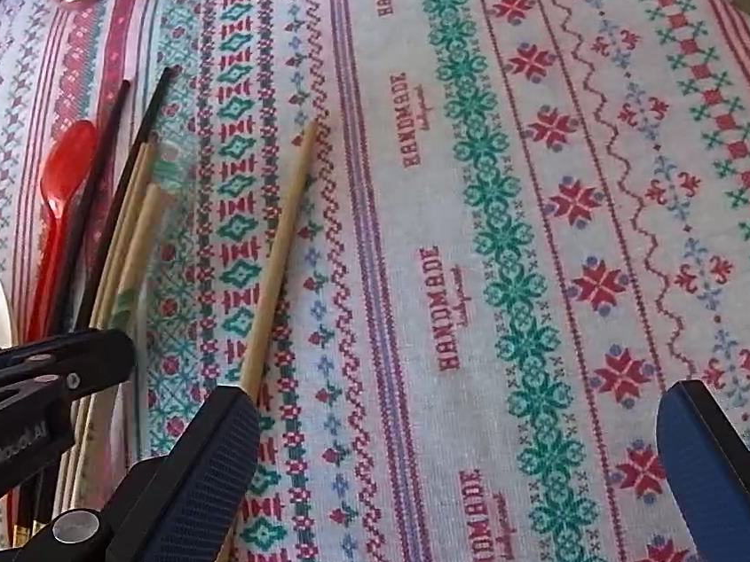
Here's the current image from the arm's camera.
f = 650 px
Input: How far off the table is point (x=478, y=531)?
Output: 0.0 inches
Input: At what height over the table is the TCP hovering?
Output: 2.3 inches
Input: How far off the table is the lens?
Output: 7.5 inches
